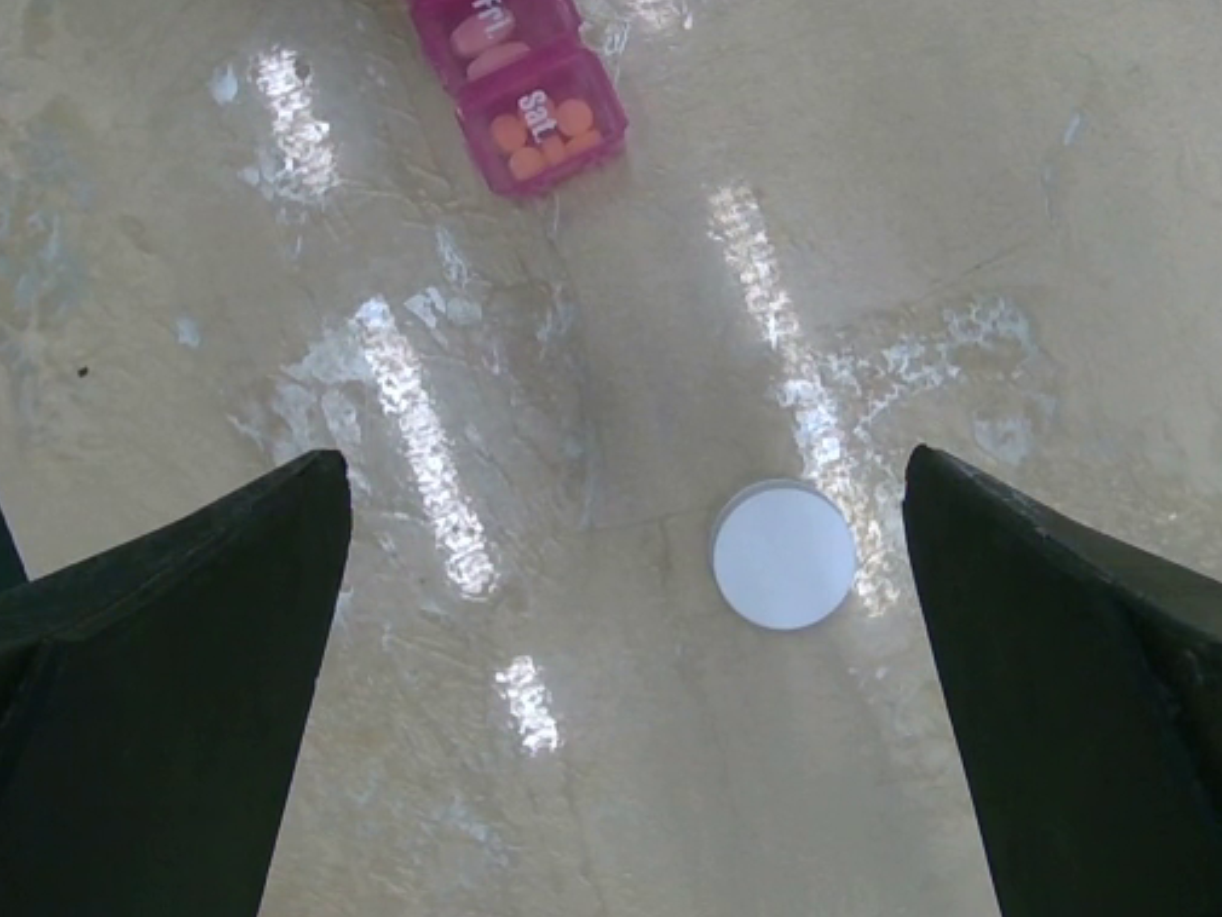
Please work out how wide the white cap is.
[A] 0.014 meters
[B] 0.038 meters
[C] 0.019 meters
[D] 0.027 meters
[B] 0.038 meters

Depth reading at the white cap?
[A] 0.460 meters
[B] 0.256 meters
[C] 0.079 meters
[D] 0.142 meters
[B] 0.256 meters

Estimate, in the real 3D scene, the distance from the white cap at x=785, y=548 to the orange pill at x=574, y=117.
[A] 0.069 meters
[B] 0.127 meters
[B] 0.127 meters

